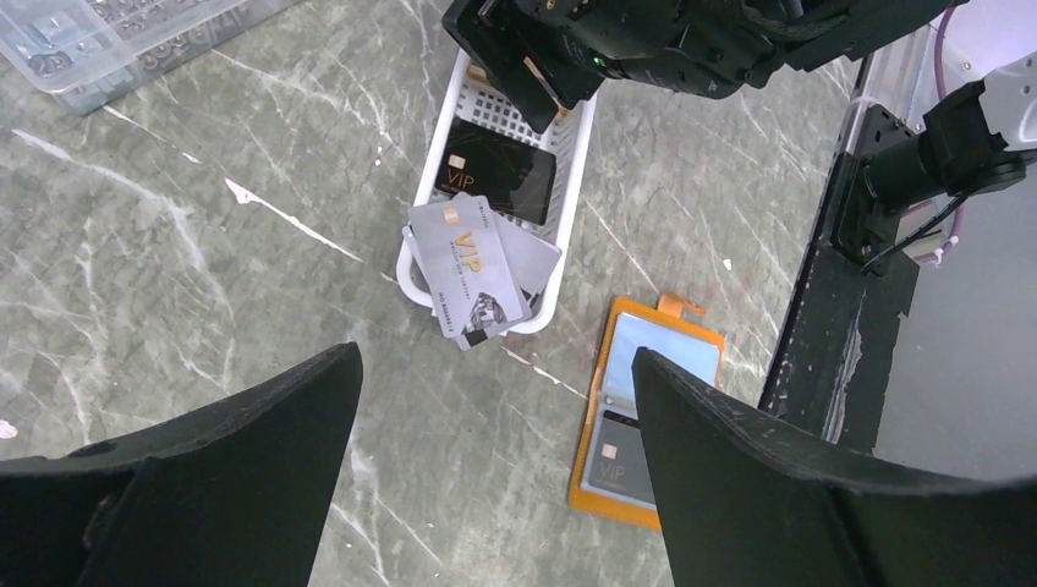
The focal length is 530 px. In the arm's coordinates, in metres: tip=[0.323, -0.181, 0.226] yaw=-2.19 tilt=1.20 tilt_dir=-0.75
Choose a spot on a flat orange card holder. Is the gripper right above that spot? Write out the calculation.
Flat orange card holder: at (585, 471)
Going straight down, the gripper lands at: (405, 411)
Offset right in the picture ≈ 0.126 m
Offset up in the picture ≈ -0.038 m
Picture right, in the arm's axes = (cos(yaw), sin(yaw)) = (cos(-2.19), sin(-2.19)) = (-0.580, -0.814)
Picture up, in the arm's axes = (-sin(yaw), cos(yaw)) = (0.814, -0.580)
Move = offset right × picture right + offset up × picture up = 0.126 × (-0.580, -0.814) + (-0.038) × (0.814, -0.580) = (-0.104, -0.081) m
Target = tip + move = (0.323, -0.181) + (-0.104, -0.081) = (0.219, -0.262) m
Distance to move = √((-0.104)² + (-0.081)²) = 0.132 m
Lined up (within 0.02 m)? 0.132 ≥ 0.02, so no
